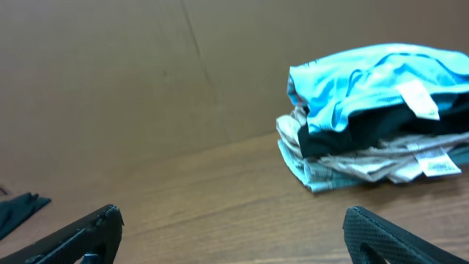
For the black fabric at [18, 208] to end up where the black cloth at [378, 123] is, the camera-frame move is 78 cm right, 23 cm up and 36 cm back.
direction to move the garment at [342, 84] to reach the white tag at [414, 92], left or right: right
toward the garment at [342, 84], the camera-relative depth direction for the black fabric at [18, 208]: closer
the depth move for the white tag to reach the black fabric at [18, 208], relative to the camera, is farther
Vertical direction in the photo, the black fabric at [18, 208] to the white tag: up.
